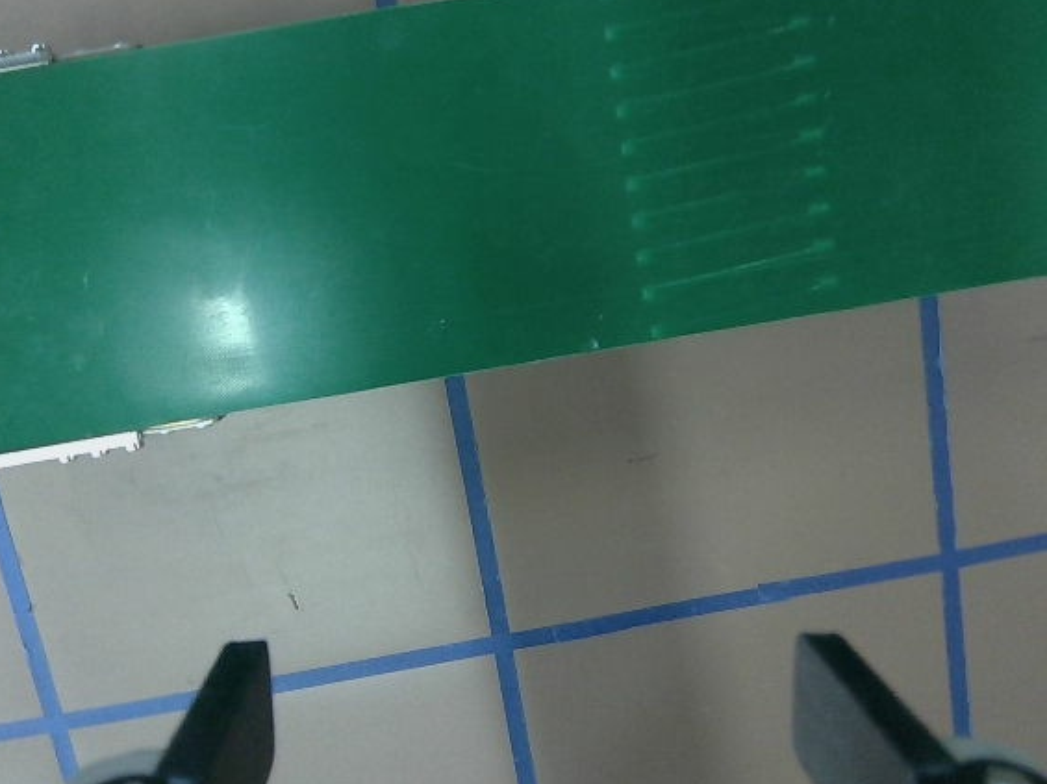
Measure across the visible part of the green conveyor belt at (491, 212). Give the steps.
Physical span ≈ 14.7 cm
Opposite edges: (456, 1), (516, 363)
Span in pixels = √((516 − 456)² + (363 − 1)²) = 367 px
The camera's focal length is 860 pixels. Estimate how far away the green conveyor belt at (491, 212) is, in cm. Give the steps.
Depth = focal length × physical span ÷ span in pixels = 860 × 14.7 ÷ 367 = 34.4 cm
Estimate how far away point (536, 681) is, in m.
0.46
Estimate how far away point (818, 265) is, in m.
0.35
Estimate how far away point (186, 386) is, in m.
0.35
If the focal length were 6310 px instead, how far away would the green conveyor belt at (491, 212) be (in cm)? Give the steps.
Depth = focal length × physical span ÷ span in pixels = 6310 × 14.7 ÷ 367 = 252.7 cm
